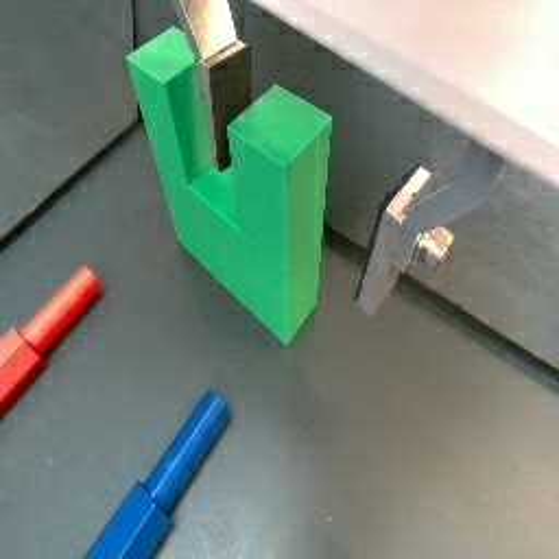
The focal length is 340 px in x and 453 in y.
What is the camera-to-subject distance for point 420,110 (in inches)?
8.08

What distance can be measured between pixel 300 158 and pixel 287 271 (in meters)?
0.045

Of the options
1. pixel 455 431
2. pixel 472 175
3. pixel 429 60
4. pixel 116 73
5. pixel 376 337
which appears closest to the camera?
pixel 429 60

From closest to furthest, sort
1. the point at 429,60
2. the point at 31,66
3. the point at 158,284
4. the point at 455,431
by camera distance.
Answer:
the point at 429,60 → the point at 455,431 → the point at 158,284 → the point at 31,66

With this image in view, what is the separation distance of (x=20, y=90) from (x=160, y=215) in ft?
0.403

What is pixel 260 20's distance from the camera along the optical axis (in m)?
0.247

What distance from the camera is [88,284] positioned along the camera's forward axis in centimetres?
21.0

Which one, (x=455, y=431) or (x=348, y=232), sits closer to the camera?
(x=455, y=431)

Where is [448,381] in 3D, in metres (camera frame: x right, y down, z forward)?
(0.098, 0.042, 0.190)

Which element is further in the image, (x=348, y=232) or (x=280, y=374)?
(x=348, y=232)

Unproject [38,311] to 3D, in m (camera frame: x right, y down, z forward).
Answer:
(-0.152, 0.014, 0.219)

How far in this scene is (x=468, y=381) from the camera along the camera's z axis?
7.45 inches

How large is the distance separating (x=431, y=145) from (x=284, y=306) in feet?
0.380

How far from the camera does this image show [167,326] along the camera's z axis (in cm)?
21.1

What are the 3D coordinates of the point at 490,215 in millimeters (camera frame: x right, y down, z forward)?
(123, -28, 191)

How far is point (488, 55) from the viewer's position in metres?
0.061

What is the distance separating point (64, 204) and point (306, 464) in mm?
232

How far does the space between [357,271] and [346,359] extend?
5.0 cm

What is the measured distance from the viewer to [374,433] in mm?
178

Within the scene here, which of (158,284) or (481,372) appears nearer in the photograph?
(481,372)

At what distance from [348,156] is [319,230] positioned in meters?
0.073

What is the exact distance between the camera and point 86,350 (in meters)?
0.205

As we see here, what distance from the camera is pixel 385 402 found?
185 millimetres
